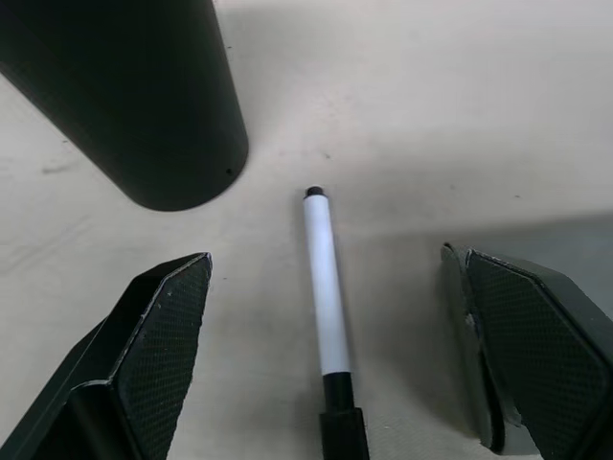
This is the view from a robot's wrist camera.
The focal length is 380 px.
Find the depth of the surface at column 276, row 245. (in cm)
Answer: 14.6cm
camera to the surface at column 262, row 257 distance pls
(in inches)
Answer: 5.7in
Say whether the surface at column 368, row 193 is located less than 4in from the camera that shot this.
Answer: no
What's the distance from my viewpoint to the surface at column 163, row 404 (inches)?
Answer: 2.8in
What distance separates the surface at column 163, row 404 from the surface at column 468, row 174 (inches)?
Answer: 5.3in
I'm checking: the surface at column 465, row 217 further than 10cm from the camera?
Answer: yes
